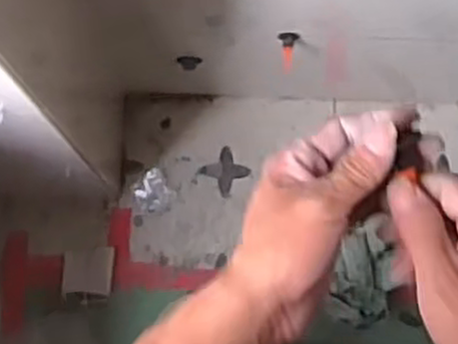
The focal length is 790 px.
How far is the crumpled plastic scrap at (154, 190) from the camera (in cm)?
154.2
